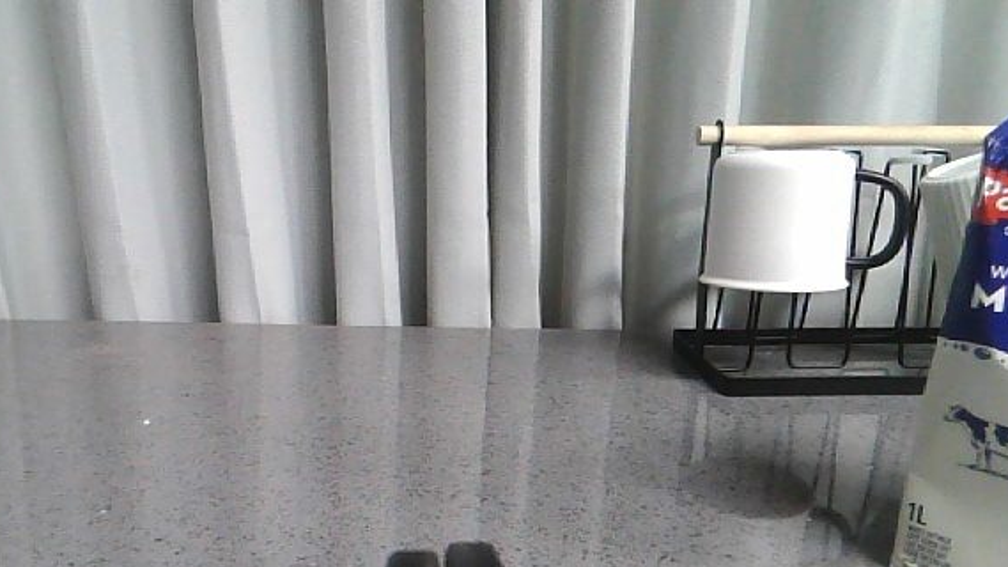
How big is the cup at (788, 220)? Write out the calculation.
Real size ≈ 12.6 cm
Edges: (709, 216), (907, 226)
Size in pixels = sqrt((907 - 709)^2 + (226 - 216)^2) = 198 px
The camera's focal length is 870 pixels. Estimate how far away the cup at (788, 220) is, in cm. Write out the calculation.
Distance from the camera = focal length * real size / size in pixels = 870 * 12.6 / 198 = 55.4 cm
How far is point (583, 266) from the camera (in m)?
0.771
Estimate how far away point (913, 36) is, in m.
0.689
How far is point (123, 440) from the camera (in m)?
0.524
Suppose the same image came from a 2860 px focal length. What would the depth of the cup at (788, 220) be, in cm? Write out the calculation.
Distance from the camera = focal length * real size / size in pixels = 2860 * 12.6 / 198 = 182.0 cm
